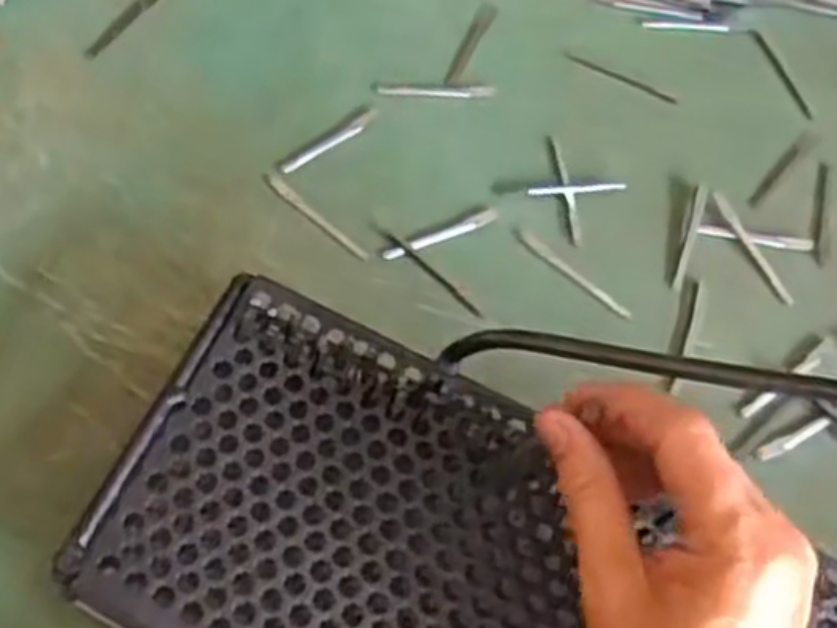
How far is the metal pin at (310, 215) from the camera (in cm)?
53.1
